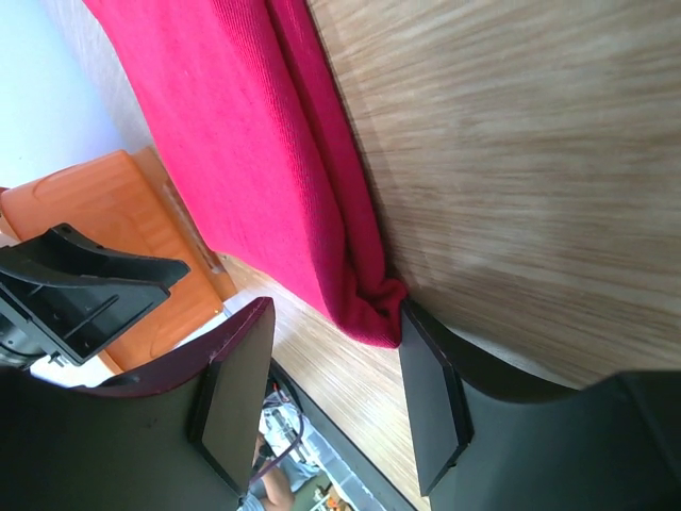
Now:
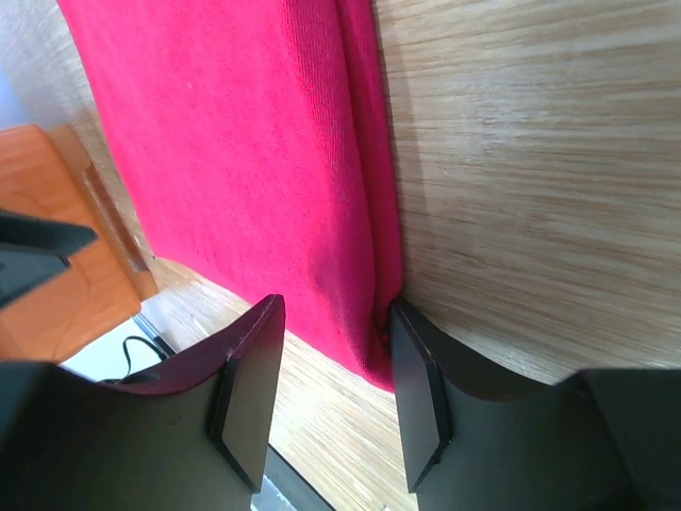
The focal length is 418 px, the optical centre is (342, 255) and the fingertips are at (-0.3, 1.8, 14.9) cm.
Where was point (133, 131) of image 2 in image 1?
[170, 132]
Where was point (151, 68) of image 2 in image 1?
[160, 65]
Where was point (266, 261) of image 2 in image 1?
[275, 234]
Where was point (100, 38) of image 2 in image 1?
[130, 51]
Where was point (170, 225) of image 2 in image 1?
[213, 216]
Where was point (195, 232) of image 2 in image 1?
[230, 220]
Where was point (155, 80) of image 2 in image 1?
[165, 76]
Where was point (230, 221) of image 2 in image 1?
[248, 202]
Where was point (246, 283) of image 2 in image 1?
[269, 261]
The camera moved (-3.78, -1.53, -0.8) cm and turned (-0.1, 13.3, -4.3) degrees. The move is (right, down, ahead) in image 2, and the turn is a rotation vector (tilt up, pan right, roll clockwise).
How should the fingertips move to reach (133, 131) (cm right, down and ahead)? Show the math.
Match in image 1: (170, 132)
Lens distortion: small
Without the rotation = (170, 132) rotated by (0.1, -13.3, 4.3) degrees = (54, 96)
Parallax in x = 54 − 133 = -79 px
Pixels from centre = 54 − 342 = -288 px
Depth = (focal length × move right − pixels from centre × move ahead) / parallax = (418 × (-3.78) − (-288) × (-0.8)) / (-79) = (-1580.04 − 230.4) / (-79) = -1810.44 / (-79) = 22.9 cm
Right of the camera ≈ -11.6 cm
Down from the camera ≈ -6.8 cm
From the fingertips = (right, down, depth) − fingertips = (-11.6, -6.8, 22.9) − (-0.3, 1.8, 14.9) = (-11.3, -8.6, 8.0) cm
Would closing now pinch that exact spot? no
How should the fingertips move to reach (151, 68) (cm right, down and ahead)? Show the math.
Match in image 1: (160, 65)
Lens distortion: small
Without the rotation = (160, 65) rotated by (0.1, -13.3, 4.3) degrees = (47, 18)
Parallax in x = 47 − 151 = -104 px
Pixels from centre = 47 − 342 = -295 px
Depth = (focal length × move right − pixels from centre × move ahead) / parallax = (418 × (-3.78) − (-295) × (-0.8)) / (-104) = (-1580.04 − 236) / (-104) = -1816.04 / (-104) = 17.5 cm
Right of the camera = (x − centre x) × depth / focal length = (151 − 342) × 17.5 / 418 = -8.0 cm
Down from the camera = (y − centre y) × depth / focal length = (68 − 255) × 17.5 / 418 = -7.8 cm
From the fingertips = (right, down, depth) − fingertips = (-8.0, -7.8, 17.5) − (-0.3, 1.8, 14.9) = (-7.7, -9.6, 2.6) cm
Would closing now pinch that exact spot? no
